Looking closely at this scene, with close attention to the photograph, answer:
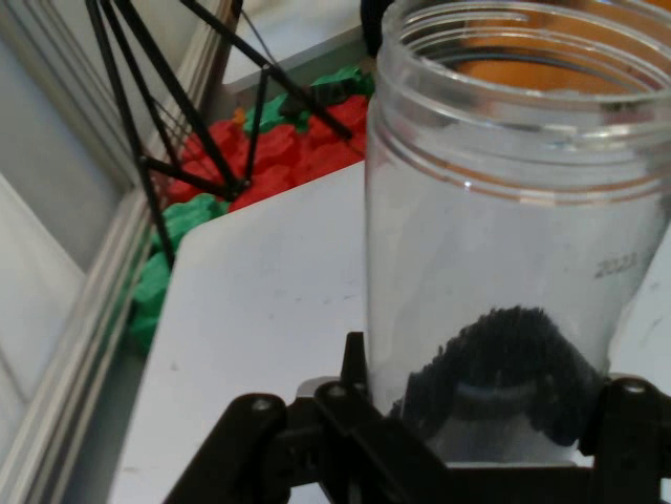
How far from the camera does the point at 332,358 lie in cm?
62.8

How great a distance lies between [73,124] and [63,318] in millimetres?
376

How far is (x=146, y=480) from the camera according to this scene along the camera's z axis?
0.603m

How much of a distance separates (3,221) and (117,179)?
334 millimetres

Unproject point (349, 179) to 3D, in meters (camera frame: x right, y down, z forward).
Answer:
(0.019, -0.101, 0.881)

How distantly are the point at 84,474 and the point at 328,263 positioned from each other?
455mm

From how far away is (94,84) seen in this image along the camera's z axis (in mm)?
1130

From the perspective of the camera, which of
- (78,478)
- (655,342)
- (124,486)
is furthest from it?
(78,478)

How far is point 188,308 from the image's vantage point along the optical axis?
797 mm

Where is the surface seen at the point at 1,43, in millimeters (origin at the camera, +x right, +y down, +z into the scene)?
(-523, -326, 1001)

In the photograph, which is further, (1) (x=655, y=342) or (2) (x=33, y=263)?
(2) (x=33, y=263)

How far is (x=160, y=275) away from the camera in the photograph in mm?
982

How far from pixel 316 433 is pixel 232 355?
0.575 metres

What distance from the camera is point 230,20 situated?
1919 mm

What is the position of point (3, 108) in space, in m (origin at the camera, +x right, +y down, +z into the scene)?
(-0.496, -0.214, 0.957)

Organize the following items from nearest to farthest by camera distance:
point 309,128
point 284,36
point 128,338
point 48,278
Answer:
point 48,278 < point 128,338 < point 309,128 < point 284,36

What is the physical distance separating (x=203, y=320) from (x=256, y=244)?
138 mm

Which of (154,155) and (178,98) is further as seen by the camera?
(154,155)

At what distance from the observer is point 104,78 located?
3.801 feet

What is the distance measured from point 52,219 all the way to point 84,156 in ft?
0.600

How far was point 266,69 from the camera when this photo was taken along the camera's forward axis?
1016 millimetres

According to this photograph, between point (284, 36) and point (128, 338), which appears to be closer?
point (128, 338)

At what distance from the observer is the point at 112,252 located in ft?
3.335
